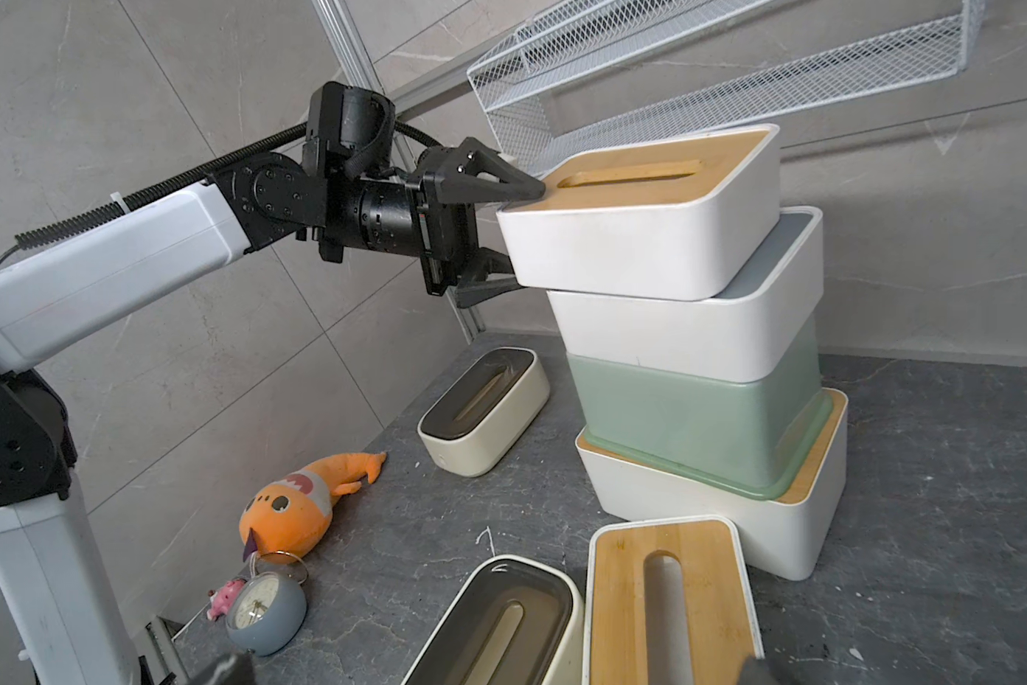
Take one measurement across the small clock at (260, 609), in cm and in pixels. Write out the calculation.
Actual size: about 8.4 cm
Edges: (237, 596), (297, 631)
Size in pixels = sqrt((297 - 237)^2 + (631 - 596)^2) = 69 px
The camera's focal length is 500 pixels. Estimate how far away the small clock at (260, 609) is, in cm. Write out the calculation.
Distance = focal length * actual size / size in pixels = 500 * 8.4 / 69 = 60.9 cm
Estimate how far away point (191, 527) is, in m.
0.748
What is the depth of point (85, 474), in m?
0.653
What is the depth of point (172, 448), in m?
0.719
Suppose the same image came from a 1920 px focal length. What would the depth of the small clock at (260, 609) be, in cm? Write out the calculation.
Distance = focal length * actual size / size in pixels = 1920 * 8.4 / 69 = 233.7 cm
